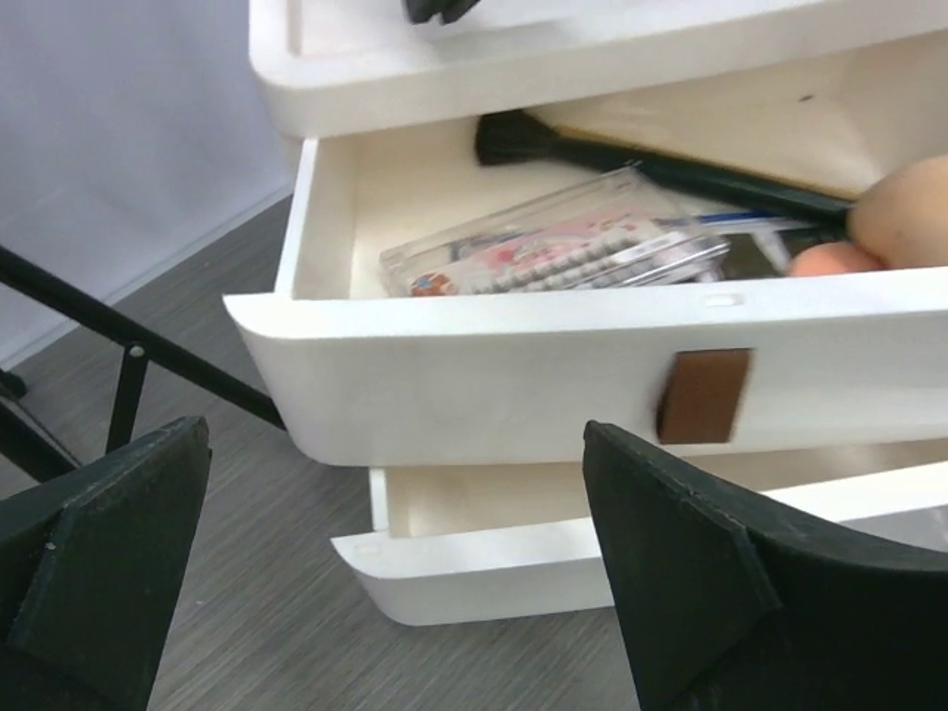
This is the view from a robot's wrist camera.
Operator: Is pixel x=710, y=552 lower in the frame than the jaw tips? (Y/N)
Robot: Y
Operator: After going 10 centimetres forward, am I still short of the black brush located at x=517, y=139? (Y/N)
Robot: Y
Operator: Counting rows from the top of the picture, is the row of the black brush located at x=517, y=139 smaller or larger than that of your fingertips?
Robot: smaller
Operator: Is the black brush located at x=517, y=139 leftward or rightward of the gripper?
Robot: right
